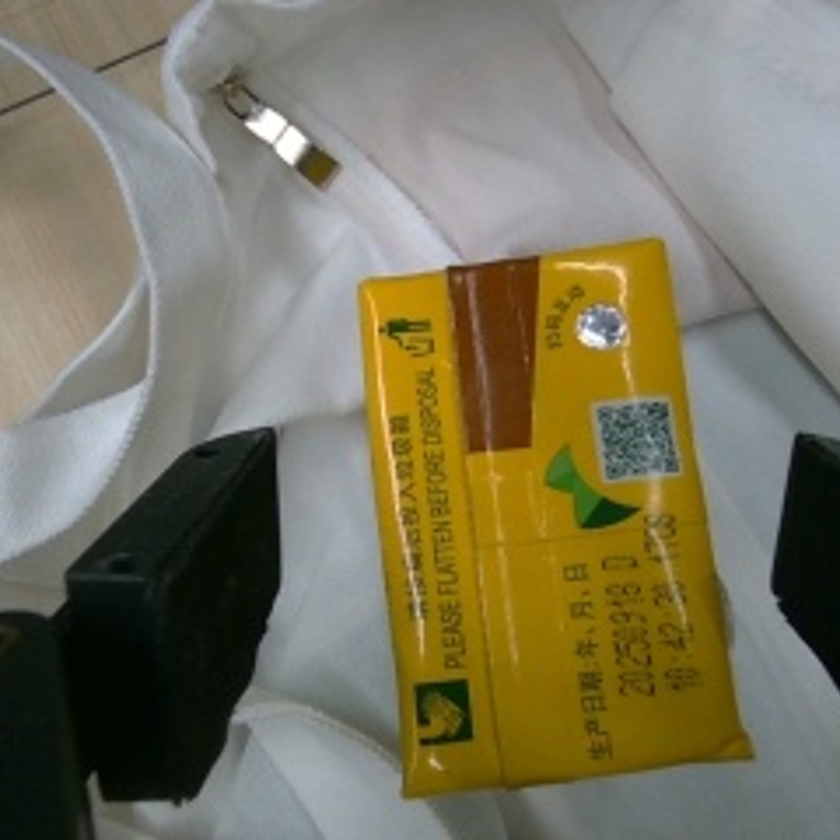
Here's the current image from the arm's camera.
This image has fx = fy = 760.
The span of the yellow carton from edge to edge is 3.8 centimetres.
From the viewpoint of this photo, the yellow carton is 8.8 centimetres away.
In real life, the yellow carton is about 6.1 centimetres long.
